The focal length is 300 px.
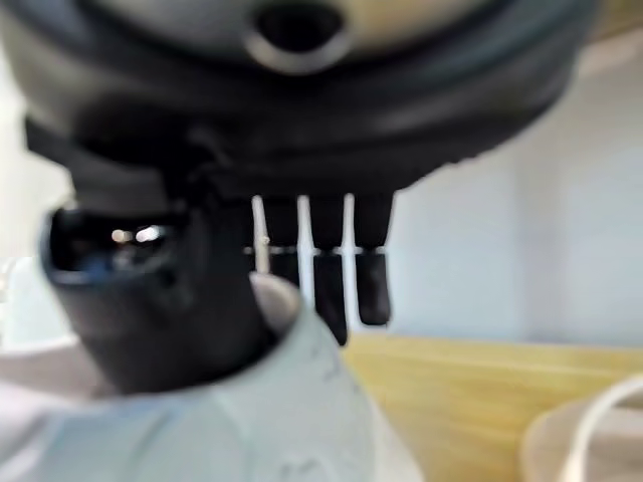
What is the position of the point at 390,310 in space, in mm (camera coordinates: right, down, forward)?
(30, 26, 129)

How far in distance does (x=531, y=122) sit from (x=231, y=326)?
0.073m

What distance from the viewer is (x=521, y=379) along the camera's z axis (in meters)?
0.253

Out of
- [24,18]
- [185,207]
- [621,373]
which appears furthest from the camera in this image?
[621,373]

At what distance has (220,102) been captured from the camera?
0.047 meters

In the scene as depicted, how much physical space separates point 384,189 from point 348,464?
0.068 m

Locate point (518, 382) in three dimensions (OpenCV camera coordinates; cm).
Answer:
(16.6, 11.1, 25.3)

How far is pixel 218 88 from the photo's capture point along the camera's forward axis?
46 millimetres

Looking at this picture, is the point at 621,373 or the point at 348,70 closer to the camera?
the point at 348,70

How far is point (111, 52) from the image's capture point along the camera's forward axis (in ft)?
0.135

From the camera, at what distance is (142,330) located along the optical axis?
5.6 cm

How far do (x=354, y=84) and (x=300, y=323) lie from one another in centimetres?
5.5

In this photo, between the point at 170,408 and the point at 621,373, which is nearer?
the point at 170,408

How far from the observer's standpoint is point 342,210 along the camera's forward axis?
0.384 ft

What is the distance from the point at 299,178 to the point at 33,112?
0.147 feet

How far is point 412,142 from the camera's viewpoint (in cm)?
5.6

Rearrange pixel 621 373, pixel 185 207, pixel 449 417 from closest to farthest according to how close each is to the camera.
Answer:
pixel 185 207, pixel 621 373, pixel 449 417

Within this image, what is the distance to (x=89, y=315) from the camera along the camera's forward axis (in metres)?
0.051

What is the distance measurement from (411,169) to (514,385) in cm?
27.2

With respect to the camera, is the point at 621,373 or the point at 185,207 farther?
the point at 621,373

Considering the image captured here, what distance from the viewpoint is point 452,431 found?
25.6cm

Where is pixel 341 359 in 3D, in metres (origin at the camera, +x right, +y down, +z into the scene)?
(0.006, 0.032, 0.089)
